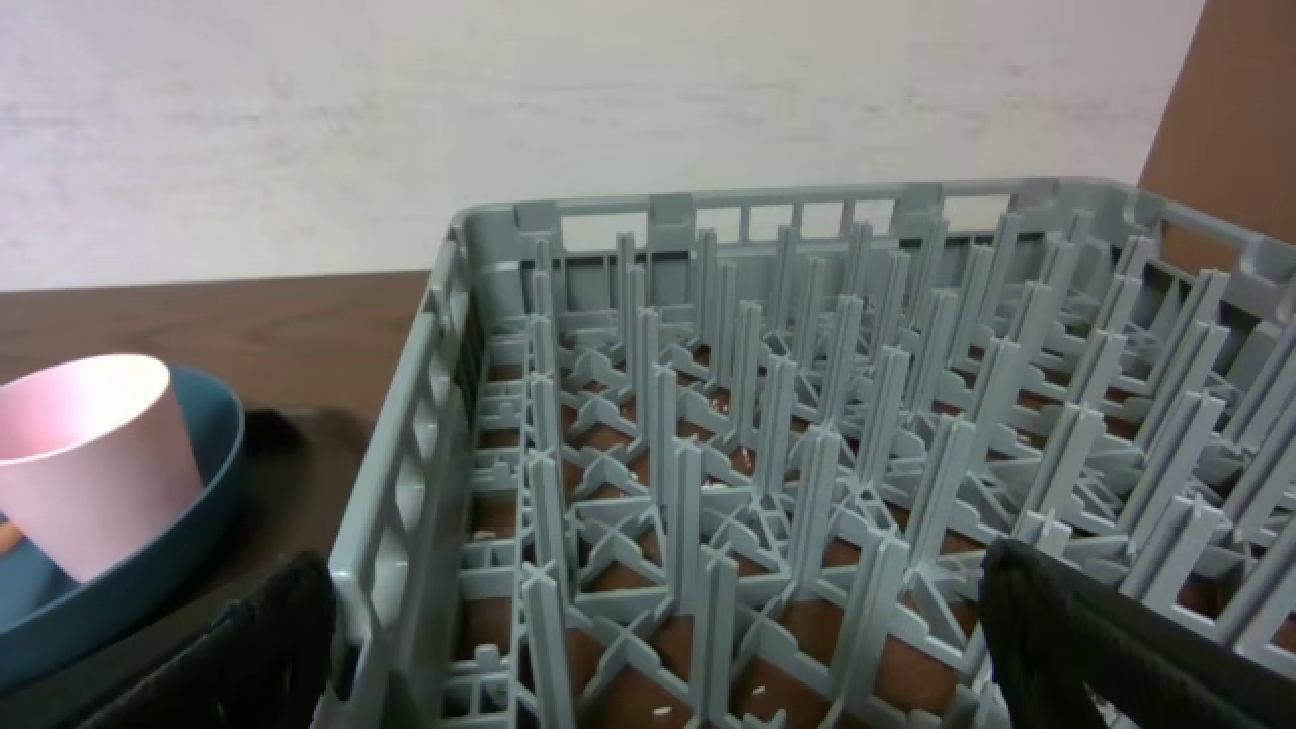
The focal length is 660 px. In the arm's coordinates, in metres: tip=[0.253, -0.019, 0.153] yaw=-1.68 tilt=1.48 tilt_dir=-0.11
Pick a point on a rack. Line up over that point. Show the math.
Rack: at (813, 406)
Going straight down, the gripper lands: below the picture
Offset right in the picture ≈ 0.095 m
Offset up in the picture ≈ 0.261 m
Picture right, in the arm's axes = (cos(yaw), sin(yaw)) = (cos(-1.68), sin(-1.68)) = (-0.109, -0.994)
Picture up, in the arm's axes = (-sin(yaw), cos(yaw)) = (0.994, -0.109)
Move = offset right × picture right + offset up × picture up = 0.095 × (-0.109, -0.994) + 0.261 × (0.994, -0.109) = (0.249, -0.123) m
Target = tip + move = (0.253, -0.019) + (0.249, -0.123) = (0.502, -0.142) m
Distance to move = √(0.249² + (-0.123)²) = 0.278 m
Lined up before the move (within 0.02 m)? 0.278 ≥ 0.02, so no
